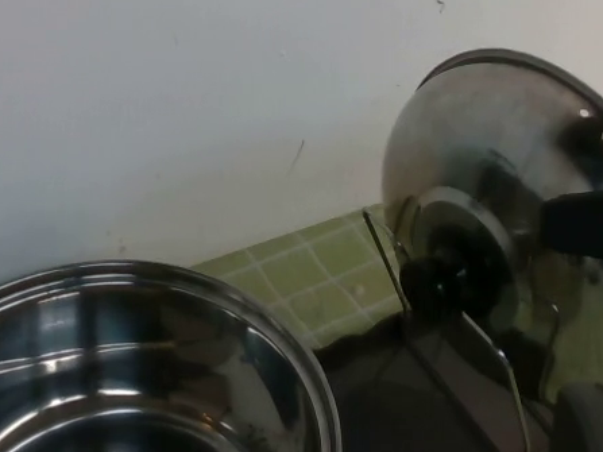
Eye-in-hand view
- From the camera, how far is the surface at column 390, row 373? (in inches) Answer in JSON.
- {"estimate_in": 23.9}
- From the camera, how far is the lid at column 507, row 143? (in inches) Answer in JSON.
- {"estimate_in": 16.8}
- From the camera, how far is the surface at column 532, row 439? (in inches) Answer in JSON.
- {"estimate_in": 22.2}
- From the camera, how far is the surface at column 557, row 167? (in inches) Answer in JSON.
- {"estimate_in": 15.9}
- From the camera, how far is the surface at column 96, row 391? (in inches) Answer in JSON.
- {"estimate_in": 20.3}
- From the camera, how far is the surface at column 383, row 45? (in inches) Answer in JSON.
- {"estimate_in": 23.3}
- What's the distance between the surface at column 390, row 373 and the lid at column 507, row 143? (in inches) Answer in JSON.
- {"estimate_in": 9.4}
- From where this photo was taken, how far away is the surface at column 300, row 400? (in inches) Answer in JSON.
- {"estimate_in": 17.4}
